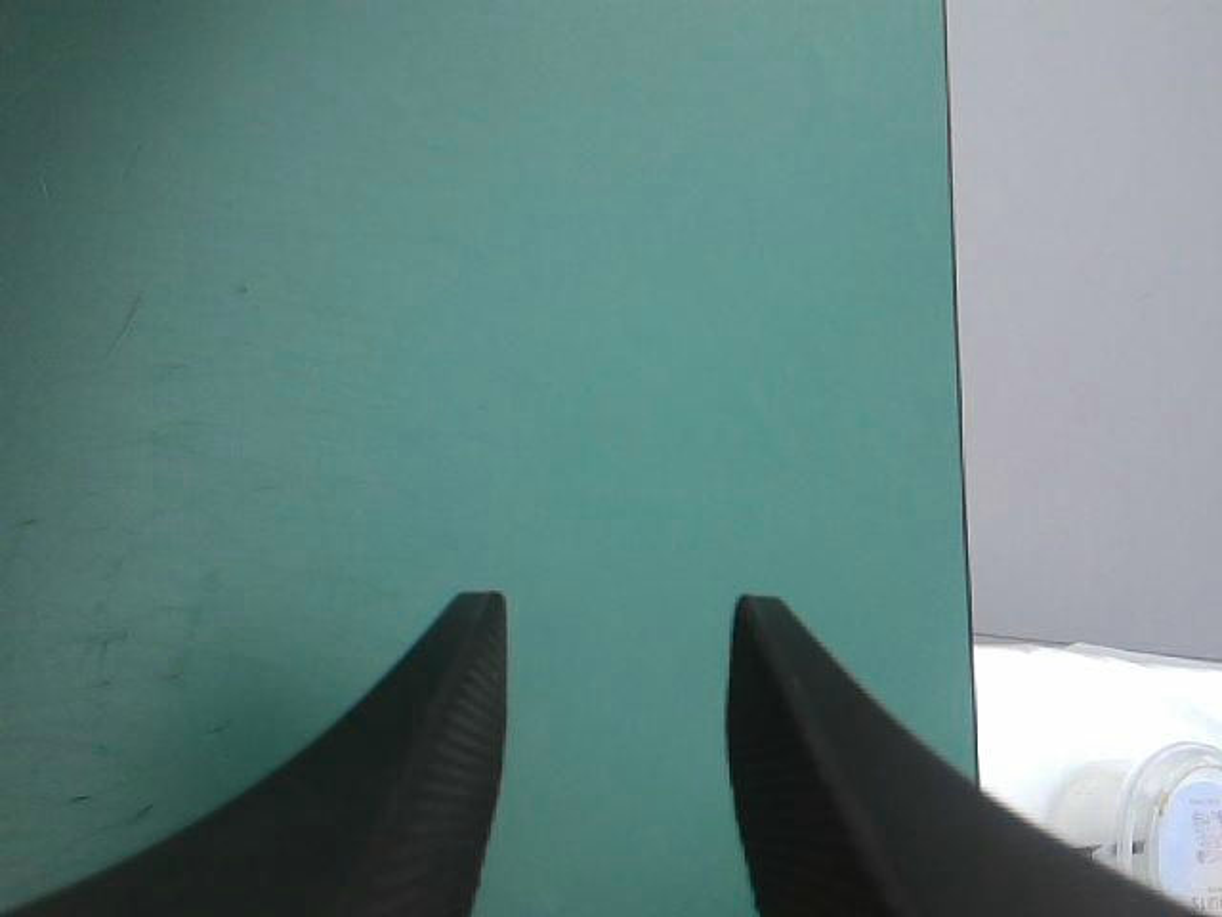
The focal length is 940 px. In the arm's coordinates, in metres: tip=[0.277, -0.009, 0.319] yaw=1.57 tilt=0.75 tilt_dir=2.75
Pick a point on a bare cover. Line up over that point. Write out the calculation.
Bare cover: at (480, 287)
Going straight down, the gripper lands at: (380, 702)
Error right in the image ≈ 0.024 m
Error up in the image ≈ 0.166 m
Image right, in the arm's axes = (cos(yaw), sin(yaw)) = (cos(1.57), sin(1.57)) = (0.001, 1.000)
Image up, in the arm's axes = (-sin(yaw), cos(yaw)) = (-1.000, 0.001)
Move = error right * image right + error up * image up = 0.024 * (0.001, 1.000) + 0.166 * (-1.000, 0.001) = (-0.166, 0.024) m
Goal = tip + move = (0.277, -0.009) + (-0.166, 0.024) = (0.111, 0.015) m
Length of the move = sqrt((-0.166)^2 + 0.024^2) = 0.168 m
Lined up before the move (within 0.02 m)? 0.168 >= 0.02, so no
